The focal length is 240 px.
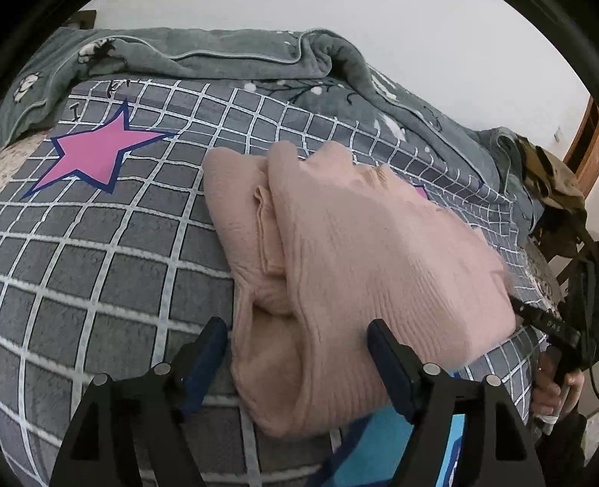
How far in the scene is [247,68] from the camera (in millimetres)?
296

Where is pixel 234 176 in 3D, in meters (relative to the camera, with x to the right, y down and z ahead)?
(-0.048, -0.050, 0.165)

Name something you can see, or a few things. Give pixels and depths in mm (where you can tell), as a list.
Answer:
- checked quilt [111,271]: 100 mm
- gray blanket [210,57]
- sweater [340,240]: 140 mm

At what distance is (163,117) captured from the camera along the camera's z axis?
24.3 cm

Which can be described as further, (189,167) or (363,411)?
(189,167)

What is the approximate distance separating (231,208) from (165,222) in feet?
0.157

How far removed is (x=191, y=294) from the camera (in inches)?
4.45

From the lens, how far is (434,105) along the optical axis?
2.165ft

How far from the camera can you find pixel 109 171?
15.3cm

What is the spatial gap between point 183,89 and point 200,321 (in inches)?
12.01

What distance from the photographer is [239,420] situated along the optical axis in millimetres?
78

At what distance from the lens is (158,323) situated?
0.310ft

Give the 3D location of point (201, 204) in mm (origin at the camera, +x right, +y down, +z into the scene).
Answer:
(-75, -31, 168)

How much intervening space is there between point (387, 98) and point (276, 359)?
0.496 m

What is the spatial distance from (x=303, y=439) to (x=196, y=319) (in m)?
0.078

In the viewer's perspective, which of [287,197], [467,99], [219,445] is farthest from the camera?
[467,99]

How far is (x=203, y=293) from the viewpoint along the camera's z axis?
11.7cm

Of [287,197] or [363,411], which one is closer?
[363,411]
